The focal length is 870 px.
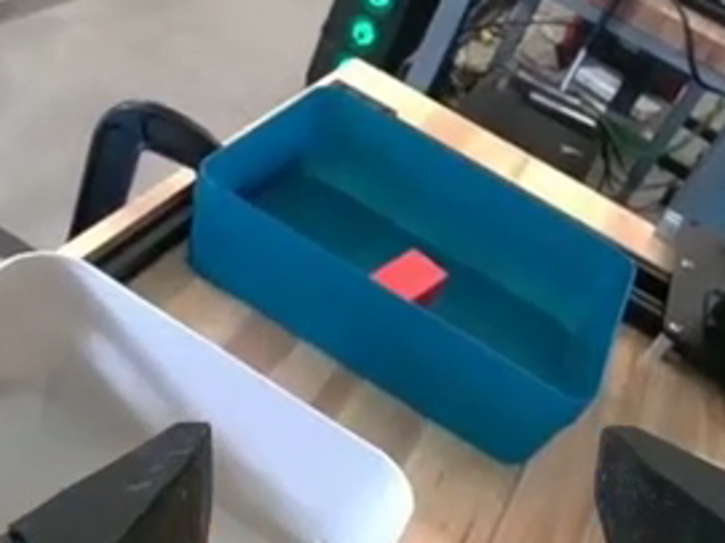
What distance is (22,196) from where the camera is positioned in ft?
6.043

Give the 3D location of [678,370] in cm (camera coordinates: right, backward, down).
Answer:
(23.0, -63.5, 7.3)

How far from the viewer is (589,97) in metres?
2.832

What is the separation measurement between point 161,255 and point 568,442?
0.884 feet

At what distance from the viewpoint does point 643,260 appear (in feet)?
2.328

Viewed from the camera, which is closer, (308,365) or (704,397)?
(308,365)

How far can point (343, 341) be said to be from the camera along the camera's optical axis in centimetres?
49.3

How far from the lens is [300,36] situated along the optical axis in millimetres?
3006

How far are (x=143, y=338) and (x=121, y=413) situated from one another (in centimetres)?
4.5

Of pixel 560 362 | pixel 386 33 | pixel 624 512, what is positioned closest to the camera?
pixel 624 512

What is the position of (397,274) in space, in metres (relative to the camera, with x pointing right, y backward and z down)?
(0.021, -0.538, 0.002)

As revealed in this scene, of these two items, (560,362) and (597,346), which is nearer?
(597,346)

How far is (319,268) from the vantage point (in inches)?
18.68

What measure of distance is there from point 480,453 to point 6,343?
0.853 feet

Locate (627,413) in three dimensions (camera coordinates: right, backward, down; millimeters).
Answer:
(174, -570, 94)

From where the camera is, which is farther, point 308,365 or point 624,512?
point 308,365

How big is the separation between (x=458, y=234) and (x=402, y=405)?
0.578 ft

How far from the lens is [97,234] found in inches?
19.23

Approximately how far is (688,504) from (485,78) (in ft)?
8.630

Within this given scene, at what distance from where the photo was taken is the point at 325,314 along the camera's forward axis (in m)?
0.488

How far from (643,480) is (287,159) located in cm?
54.3

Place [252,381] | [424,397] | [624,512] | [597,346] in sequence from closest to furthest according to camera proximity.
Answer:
[624,512], [252,381], [424,397], [597,346]

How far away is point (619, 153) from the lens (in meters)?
2.601
